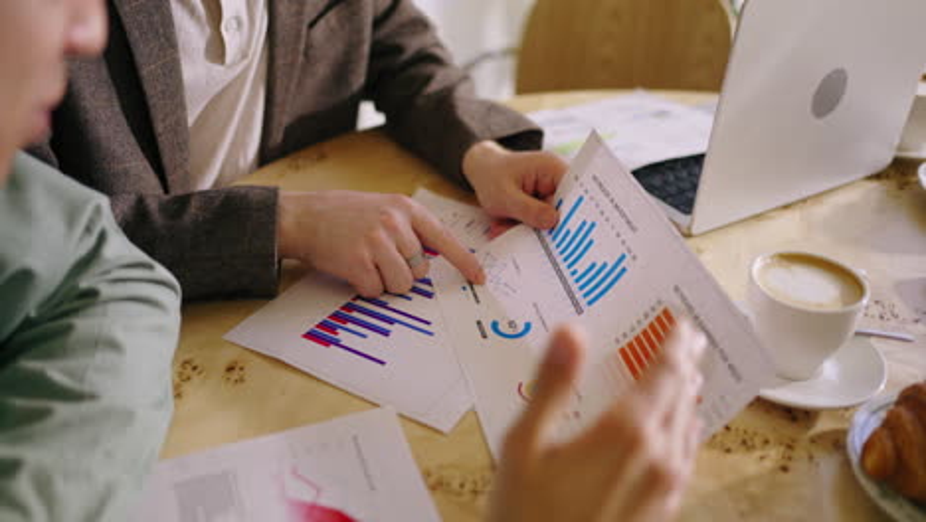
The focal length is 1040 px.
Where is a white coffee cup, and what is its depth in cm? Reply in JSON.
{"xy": [804, 309], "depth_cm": 73.7}
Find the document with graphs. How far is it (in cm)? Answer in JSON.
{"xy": [600, 297], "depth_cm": 80.4}
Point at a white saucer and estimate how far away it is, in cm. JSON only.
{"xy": [835, 380], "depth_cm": 77.9}
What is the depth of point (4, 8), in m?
0.51
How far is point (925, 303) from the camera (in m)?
0.88
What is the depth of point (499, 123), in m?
1.07
